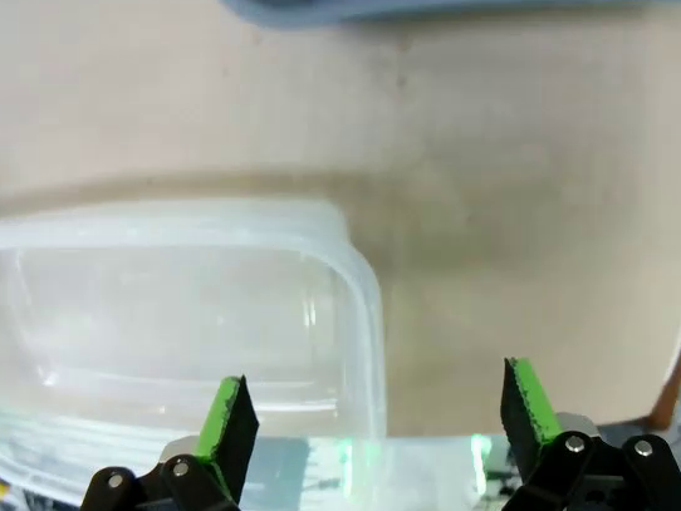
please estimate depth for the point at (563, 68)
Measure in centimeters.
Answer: It's roughly 21.6 cm from the lens.
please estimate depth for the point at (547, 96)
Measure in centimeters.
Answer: It's roughly 22.4 cm from the lens.
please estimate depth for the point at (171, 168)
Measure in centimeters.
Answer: It's roughly 25.7 cm from the lens.
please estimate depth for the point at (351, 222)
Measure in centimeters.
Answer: It's roughly 26.3 cm from the lens.
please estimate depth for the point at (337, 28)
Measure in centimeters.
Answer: It's roughly 22.0 cm from the lens.
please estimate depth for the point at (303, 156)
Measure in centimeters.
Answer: It's roughly 24.9 cm from the lens.
